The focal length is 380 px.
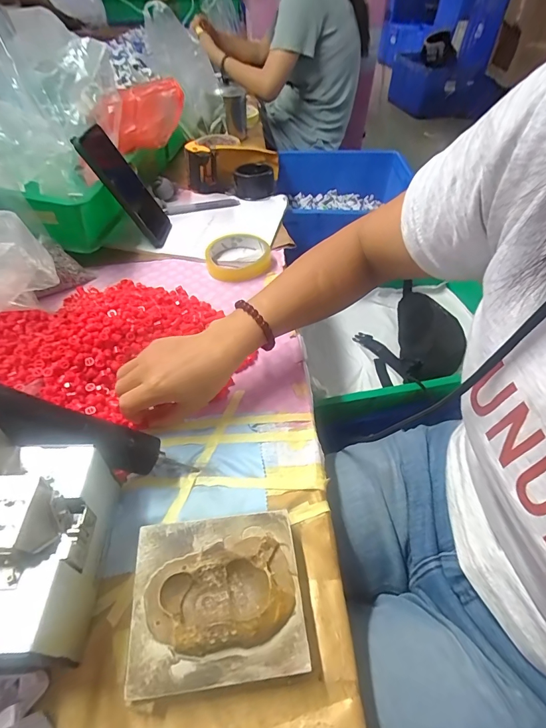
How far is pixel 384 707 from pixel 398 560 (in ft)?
0.408

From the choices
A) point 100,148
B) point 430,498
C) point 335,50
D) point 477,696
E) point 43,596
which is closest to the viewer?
point 43,596

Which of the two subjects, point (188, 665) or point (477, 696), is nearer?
point (188, 665)

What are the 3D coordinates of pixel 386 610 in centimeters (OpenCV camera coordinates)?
(10.6, 23.0, 35.9)

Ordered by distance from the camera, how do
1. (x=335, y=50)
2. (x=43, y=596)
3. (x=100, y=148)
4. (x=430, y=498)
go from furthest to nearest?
(x=335, y=50), (x=100, y=148), (x=430, y=498), (x=43, y=596)

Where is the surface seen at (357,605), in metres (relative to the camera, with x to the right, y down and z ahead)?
(0.085, 0.245, 0.390)

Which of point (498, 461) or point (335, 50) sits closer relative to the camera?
point (498, 461)

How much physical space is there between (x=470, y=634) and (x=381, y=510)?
0.116 m

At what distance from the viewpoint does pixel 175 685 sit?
237mm

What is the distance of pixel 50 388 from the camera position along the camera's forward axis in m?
0.381

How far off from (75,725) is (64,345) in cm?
31.7

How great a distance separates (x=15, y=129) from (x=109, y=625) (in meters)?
0.560

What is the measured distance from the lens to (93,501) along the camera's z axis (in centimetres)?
29.9

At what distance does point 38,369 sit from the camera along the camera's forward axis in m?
0.391

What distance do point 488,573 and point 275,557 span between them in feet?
0.547

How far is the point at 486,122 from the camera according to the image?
0.802ft

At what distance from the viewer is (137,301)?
468mm

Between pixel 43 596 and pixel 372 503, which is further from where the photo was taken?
pixel 372 503

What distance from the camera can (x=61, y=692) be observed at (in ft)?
0.814

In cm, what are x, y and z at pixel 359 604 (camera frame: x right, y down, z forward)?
(8.7, 24.5, 39.1)

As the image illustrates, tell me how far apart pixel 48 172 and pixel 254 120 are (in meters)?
0.718

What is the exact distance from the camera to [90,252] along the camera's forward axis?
1.856ft

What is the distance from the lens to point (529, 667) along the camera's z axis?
0.289m
